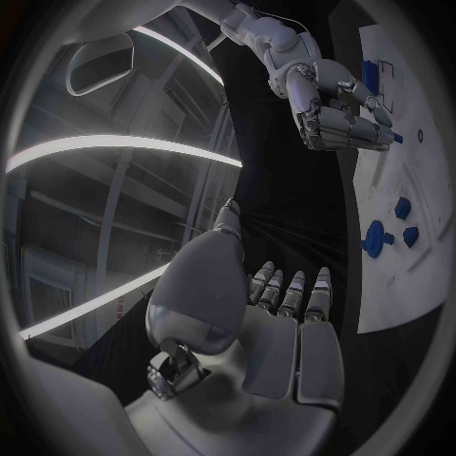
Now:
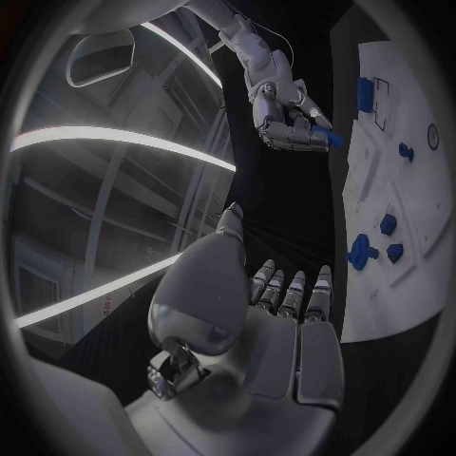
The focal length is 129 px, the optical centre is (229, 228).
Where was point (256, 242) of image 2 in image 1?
[266, 237]
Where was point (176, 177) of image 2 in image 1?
[182, 177]
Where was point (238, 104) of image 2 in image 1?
[241, 98]
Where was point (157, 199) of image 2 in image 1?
[164, 201]
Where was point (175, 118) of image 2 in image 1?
[178, 119]
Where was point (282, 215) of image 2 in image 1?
[291, 207]
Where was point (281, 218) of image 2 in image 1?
[290, 211]
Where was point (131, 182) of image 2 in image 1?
[138, 186]
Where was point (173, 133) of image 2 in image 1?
[177, 134]
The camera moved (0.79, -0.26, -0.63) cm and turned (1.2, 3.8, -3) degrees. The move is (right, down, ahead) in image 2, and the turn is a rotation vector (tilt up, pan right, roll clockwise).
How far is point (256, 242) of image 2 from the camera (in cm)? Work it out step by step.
Match in image 1: (266, 237)
Lens distortion: small
Corrected for the turn = (266, 237) rotated by (-1.2, -3.8, 3) degrees = (256, 241)
Parallax in y = 241 - 242 = -1 px, too small to triangulate
Depth by eye ≈ 122.2 cm
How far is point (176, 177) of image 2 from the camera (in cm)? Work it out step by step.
Match in image 1: (182, 177)
Lens distortion: too large to triangulate
Depth by eye ≈ 247.7 cm
